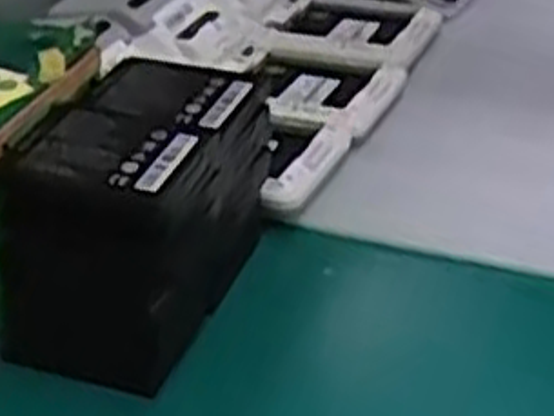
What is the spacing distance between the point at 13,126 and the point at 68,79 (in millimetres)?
45

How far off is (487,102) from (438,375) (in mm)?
191

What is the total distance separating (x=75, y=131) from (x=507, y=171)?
26.6cm

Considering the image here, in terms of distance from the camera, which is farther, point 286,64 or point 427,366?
point 286,64

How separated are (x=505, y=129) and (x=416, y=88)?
0.067m

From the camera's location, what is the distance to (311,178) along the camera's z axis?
1.988 feet

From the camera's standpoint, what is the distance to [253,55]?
0.738 meters

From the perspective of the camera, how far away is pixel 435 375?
594 mm

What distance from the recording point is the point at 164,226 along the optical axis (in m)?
0.450

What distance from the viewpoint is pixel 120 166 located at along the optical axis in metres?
0.463

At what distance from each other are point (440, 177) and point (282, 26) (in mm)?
165

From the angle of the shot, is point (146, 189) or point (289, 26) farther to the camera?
point (289, 26)

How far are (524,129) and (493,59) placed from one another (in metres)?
0.078

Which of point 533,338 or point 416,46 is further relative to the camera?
point 416,46

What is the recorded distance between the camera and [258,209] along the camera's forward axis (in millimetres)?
592

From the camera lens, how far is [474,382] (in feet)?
1.947

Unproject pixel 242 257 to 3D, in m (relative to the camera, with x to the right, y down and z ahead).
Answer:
(-0.017, 0.024, 0.581)

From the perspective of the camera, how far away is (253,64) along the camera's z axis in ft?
2.414

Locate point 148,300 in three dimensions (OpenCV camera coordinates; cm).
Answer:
(-5.1, 3.7, 46.7)

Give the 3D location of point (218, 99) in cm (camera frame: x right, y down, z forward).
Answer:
(-2.6, -4.9, 53.9)

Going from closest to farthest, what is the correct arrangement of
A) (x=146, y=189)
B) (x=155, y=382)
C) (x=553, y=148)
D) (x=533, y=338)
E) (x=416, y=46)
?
(x=146, y=189), (x=155, y=382), (x=533, y=338), (x=553, y=148), (x=416, y=46)

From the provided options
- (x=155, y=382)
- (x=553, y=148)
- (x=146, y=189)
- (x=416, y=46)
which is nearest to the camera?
(x=146, y=189)

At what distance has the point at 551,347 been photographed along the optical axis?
1.899 ft
